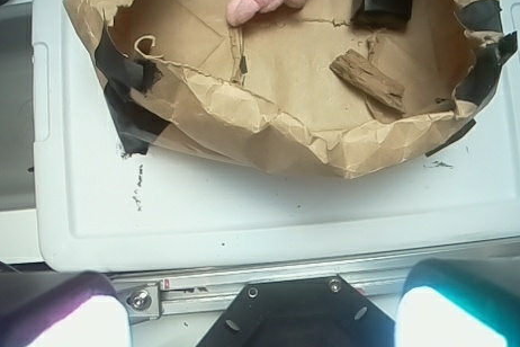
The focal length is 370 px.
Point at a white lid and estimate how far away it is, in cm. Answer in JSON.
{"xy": [280, 204], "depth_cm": 29.7}
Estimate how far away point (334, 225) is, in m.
0.29
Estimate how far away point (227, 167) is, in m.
0.30
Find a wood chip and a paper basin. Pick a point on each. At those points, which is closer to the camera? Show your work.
Wood chip: at (369, 79), depth: about 28.4 cm
Paper basin: at (280, 128), depth: about 18.8 cm
Compare the depths: 18.8 < 28.4
Closer: paper basin
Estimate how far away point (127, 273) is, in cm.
29.8
